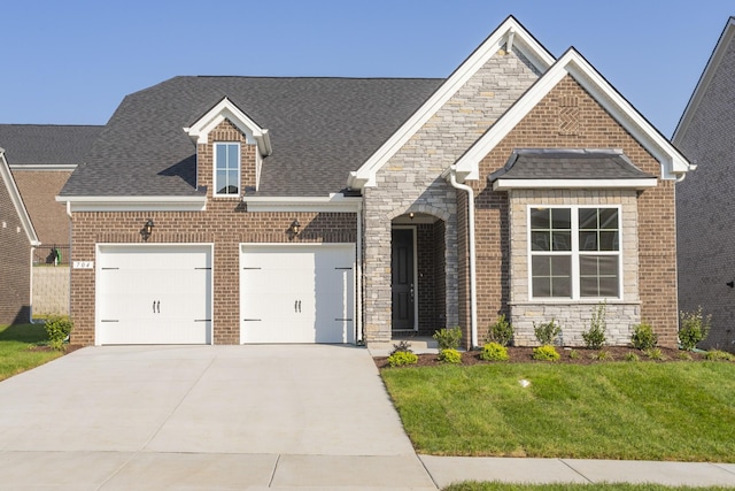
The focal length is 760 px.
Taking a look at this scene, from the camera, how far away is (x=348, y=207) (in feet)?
55.5

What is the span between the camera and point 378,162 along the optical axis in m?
15.8

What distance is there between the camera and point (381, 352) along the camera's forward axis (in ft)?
49.3

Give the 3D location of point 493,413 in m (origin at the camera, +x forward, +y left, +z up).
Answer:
(10.14, -1.67, -2.23)

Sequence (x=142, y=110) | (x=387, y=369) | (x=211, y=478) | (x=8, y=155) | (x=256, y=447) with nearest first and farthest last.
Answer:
(x=211, y=478) → (x=256, y=447) → (x=387, y=369) → (x=142, y=110) → (x=8, y=155)

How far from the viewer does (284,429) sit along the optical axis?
9.59m

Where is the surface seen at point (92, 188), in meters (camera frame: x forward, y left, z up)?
(16.72, 6.04, 1.26)

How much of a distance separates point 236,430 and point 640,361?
7200 mm

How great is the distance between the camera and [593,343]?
46.2 feet

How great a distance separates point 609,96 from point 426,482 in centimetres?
1018

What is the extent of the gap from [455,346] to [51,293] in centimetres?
2225

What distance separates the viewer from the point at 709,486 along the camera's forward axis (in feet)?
24.5

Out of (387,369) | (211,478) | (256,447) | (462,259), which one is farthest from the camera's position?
(462,259)

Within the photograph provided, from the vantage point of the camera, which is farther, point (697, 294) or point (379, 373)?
point (697, 294)

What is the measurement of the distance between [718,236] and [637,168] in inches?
279

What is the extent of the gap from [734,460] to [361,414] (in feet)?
15.0

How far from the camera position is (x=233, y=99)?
20.9 m

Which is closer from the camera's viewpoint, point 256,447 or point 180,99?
point 256,447

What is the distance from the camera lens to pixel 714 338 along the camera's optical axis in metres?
20.8

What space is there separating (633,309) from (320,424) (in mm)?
7375

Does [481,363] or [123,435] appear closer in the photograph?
[123,435]

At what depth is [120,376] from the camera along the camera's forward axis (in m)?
12.7

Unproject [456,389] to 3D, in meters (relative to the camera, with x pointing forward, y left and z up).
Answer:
(11.25, -1.31, -2.12)
